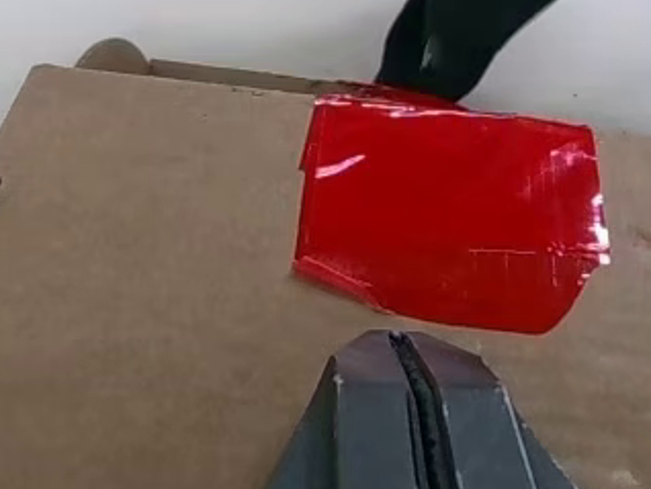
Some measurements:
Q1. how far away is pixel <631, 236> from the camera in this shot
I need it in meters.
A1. 0.123

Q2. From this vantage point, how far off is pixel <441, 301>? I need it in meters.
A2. 0.113

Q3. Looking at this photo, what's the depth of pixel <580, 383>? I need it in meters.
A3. 0.105

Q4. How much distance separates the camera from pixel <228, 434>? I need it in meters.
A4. 0.097

